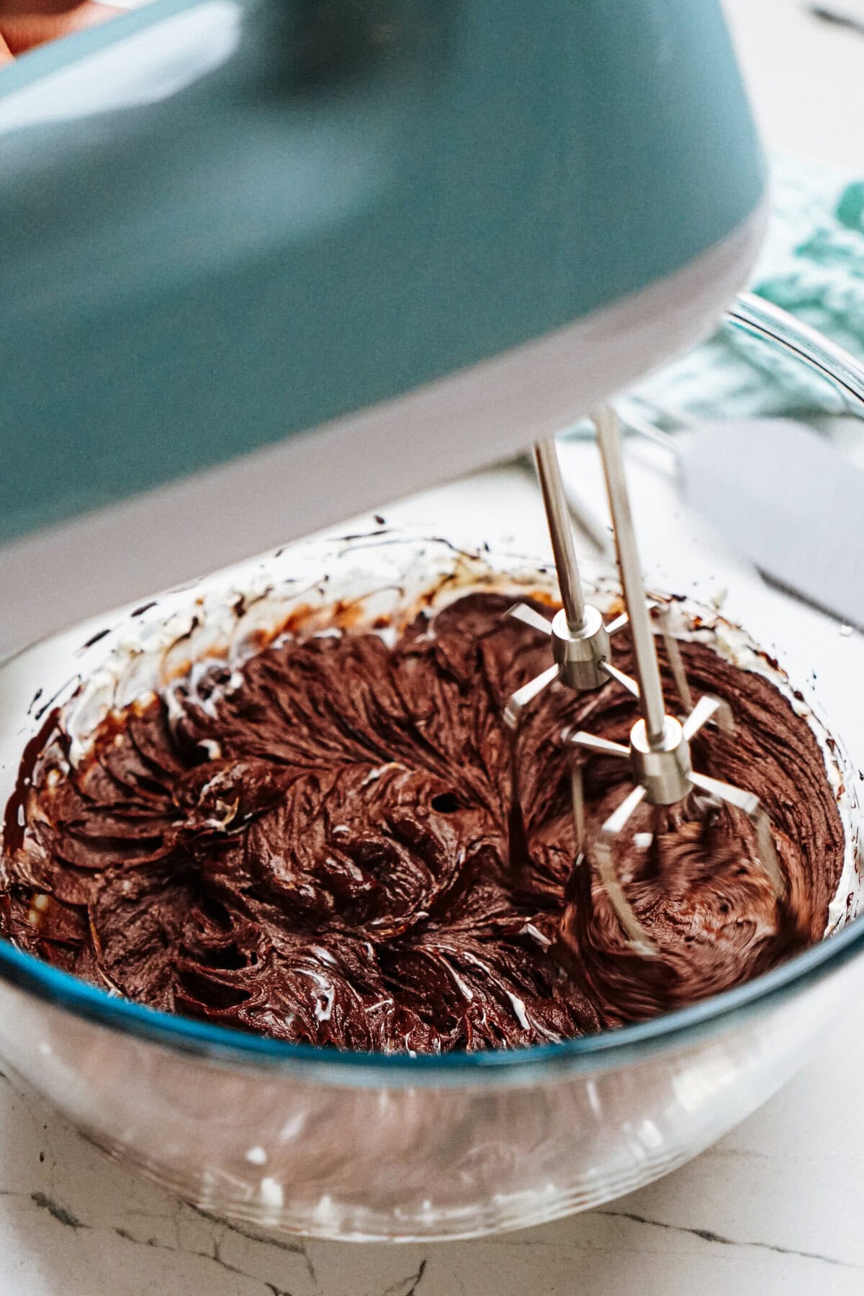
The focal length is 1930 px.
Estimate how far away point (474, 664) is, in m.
0.726
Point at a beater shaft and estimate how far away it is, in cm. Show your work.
Pixel: (631, 574)
Opposite edges: (605, 406), (659, 745)
Apparent size = sqrt((659 - 605)^2 + (745 - 406)^2) = 343 px
Real size ≈ 9.0 cm
Distance from the camera = focal length * real size / apparent size = 1930 * 9.0 / 343 = 50.6 cm
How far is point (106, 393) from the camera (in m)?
0.394
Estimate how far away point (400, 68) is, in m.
0.388
